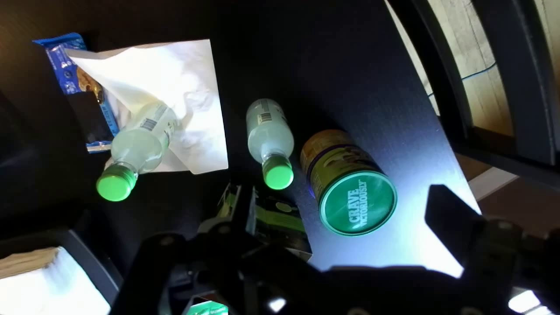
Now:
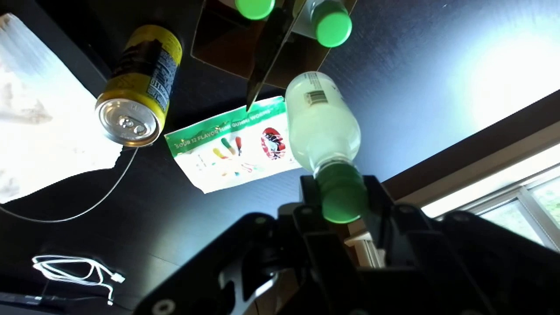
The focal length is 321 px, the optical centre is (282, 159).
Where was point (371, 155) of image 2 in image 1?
out of view
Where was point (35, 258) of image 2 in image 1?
out of view
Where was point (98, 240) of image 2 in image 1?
out of view
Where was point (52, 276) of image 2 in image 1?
out of view
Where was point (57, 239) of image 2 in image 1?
out of view
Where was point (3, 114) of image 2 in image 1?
out of view
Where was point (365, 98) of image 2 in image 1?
hidden
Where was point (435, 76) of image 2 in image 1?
hidden
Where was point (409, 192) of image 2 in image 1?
out of view
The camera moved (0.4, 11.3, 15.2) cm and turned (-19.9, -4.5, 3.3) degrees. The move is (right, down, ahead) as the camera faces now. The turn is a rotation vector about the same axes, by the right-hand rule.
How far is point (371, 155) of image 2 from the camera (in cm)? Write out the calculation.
In image 1: out of view, so can't triangulate
Depth by eye ≈ 55.4 cm
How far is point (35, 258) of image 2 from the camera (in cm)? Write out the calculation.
In image 1: out of view, so can't triangulate
Depth by eye ≈ 70.2 cm
